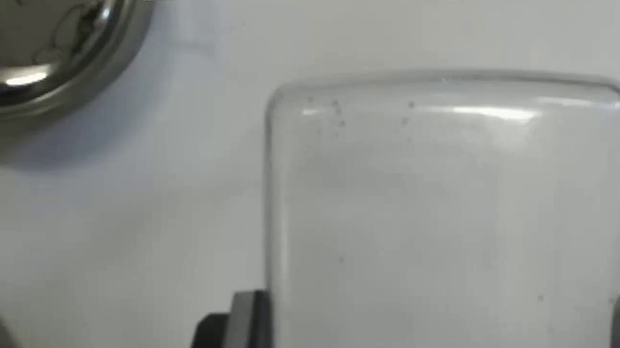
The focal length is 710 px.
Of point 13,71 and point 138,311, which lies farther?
point 138,311

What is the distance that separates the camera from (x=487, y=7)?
0.26 metres

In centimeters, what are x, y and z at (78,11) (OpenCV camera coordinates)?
(-7.5, -5.2, 23.5)

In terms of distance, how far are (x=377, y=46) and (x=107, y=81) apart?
0.10 metres

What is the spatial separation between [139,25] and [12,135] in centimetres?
6.9

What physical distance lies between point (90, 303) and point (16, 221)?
42 millimetres

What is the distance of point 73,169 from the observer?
0.27m

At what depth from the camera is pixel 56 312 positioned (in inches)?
10.64

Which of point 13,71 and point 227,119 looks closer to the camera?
point 13,71

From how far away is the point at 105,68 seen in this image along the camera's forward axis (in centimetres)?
24.0

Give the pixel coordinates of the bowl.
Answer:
(452, 261)

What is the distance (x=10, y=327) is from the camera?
10.71 inches

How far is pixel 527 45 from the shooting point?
25.5cm

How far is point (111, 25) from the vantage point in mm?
236

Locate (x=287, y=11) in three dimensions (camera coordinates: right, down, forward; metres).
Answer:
(-0.008, -0.059, 0.263)

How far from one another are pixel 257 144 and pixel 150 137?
41 mm

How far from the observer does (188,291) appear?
26.5cm
